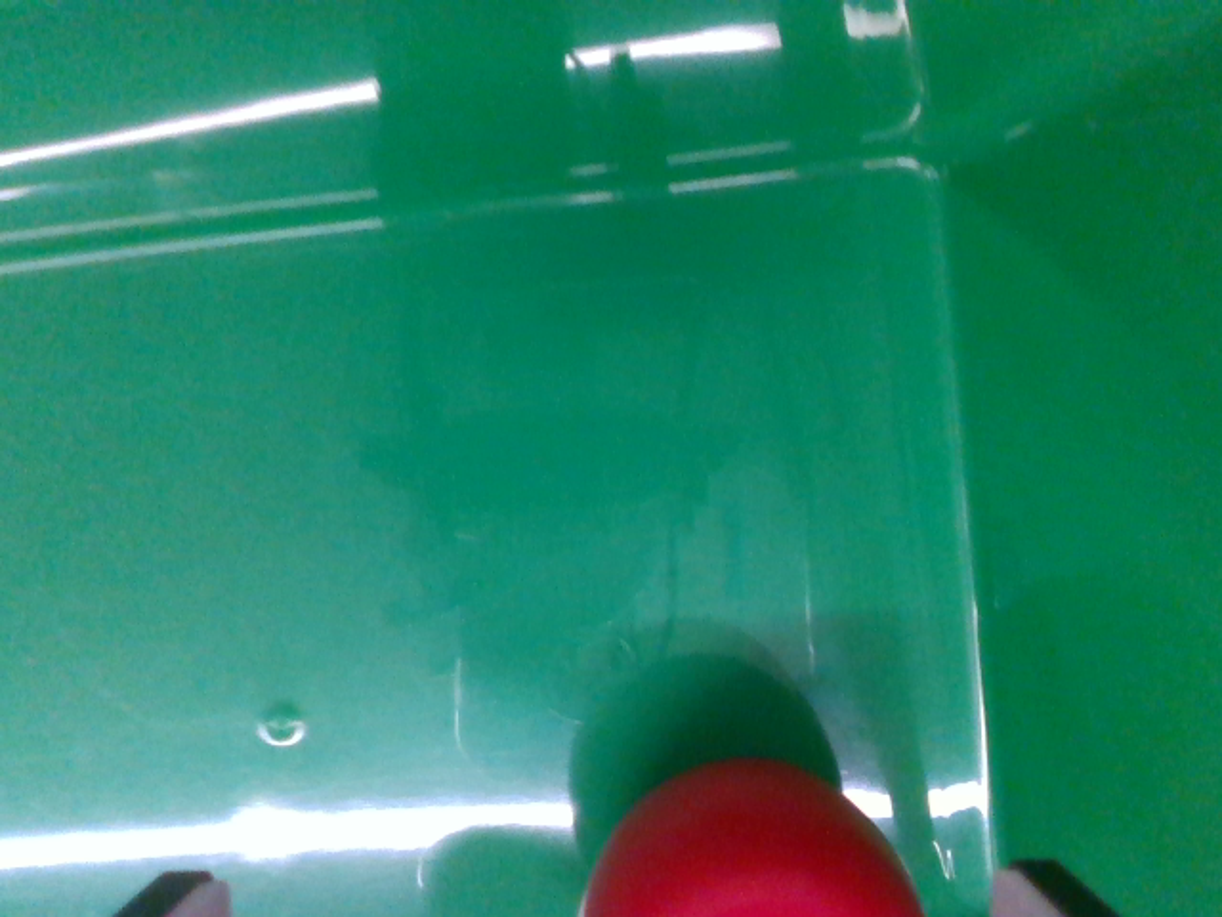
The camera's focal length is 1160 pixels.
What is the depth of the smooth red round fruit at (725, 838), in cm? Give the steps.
True size ≈ 5.9 cm
Edges: (611, 838), (883, 838)
Size in the image = 883 − 611 = 272 px
Depth = focal length × true size ÷ size in the image = 1160 × 5.9 ÷ 272 = 25.2 cm
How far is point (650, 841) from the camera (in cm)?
24.9
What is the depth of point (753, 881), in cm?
23.3
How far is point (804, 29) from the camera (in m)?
0.204
